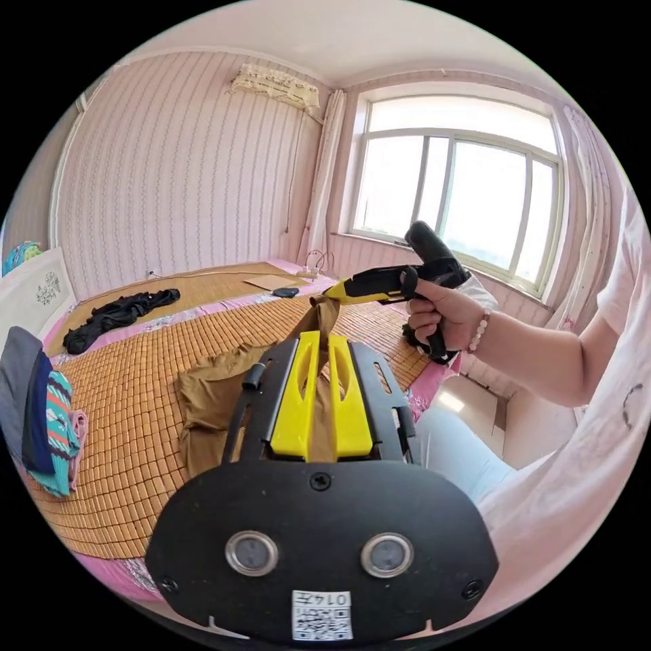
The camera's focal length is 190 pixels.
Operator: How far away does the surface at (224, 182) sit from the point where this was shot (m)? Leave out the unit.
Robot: 1.369
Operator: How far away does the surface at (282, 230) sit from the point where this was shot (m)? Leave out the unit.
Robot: 2.062
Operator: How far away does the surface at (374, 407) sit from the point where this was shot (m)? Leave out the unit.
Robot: 0.075
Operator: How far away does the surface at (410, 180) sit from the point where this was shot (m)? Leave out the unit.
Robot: 1.495
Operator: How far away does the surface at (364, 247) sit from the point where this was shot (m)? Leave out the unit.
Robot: 1.942
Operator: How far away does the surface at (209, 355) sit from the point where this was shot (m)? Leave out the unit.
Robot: 0.619
